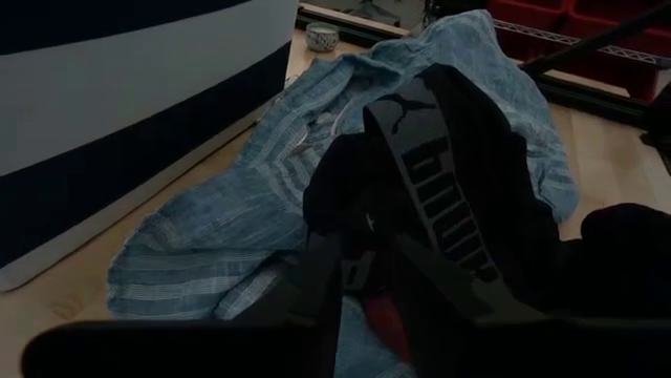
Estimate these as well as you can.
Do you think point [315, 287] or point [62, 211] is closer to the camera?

point [315, 287]

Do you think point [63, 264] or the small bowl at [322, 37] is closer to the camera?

point [63, 264]

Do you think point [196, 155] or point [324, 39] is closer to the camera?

point [196, 155]

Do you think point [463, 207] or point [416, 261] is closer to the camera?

point [416, 261]

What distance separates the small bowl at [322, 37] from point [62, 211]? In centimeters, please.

49.6

